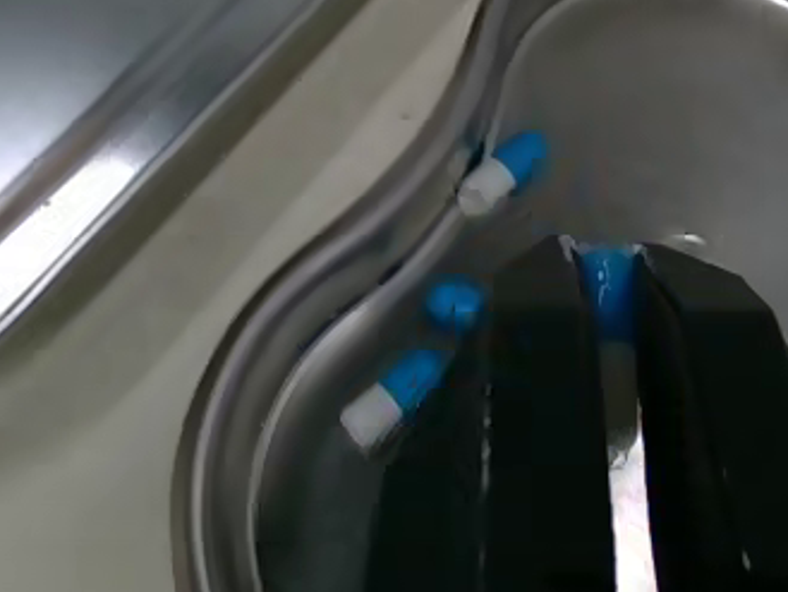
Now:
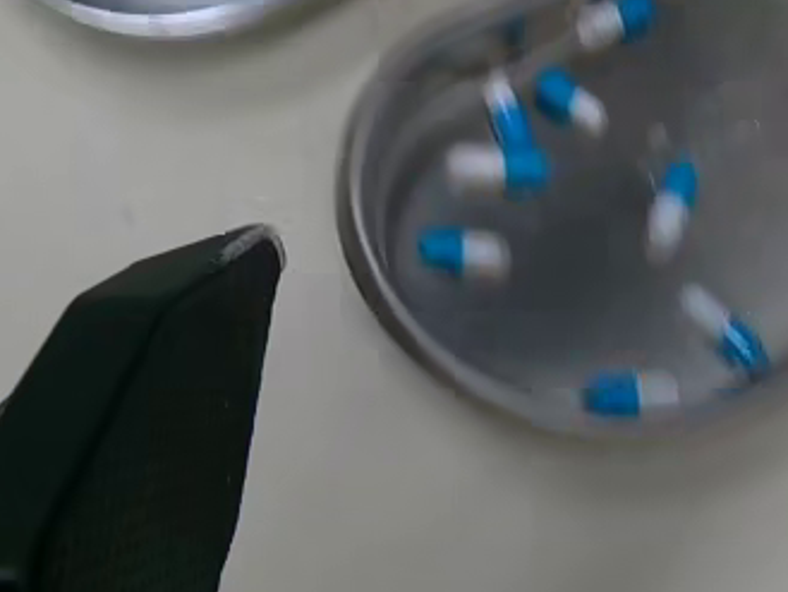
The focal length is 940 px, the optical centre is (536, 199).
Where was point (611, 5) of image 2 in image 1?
[496, 163]
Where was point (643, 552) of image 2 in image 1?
out of view
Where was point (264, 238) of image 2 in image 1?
on the gripper
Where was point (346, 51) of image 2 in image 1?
[149, 321]
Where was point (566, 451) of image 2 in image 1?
out of view
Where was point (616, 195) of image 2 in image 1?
hidden
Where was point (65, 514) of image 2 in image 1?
on the gripper
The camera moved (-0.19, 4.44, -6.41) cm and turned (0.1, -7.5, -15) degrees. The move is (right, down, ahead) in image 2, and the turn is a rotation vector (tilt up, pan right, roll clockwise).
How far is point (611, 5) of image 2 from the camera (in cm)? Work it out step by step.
In image 1: (496, 163)
Lens distortion: small
Without the rotation = (496, 163) rotated by (-0.1, 7.5, 15) degrees = (628, 171)
Disparity in y = 171 - 5 = 166 px
Pixels from centre = 171 - 199 = -28 px
Depth = (focal length * move down - pixels from centre * move ahead) / disparity = (940 * 4.44 - (-28) * (-6.41)) / 166 = (4173.6 - 179.48) / 166 = 3994.12 / 166 = 24.1 cm
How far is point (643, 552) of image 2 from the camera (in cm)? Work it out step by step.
In image 1: out of view, so can't triangulate
Depth by eye ~ 19.5 cm
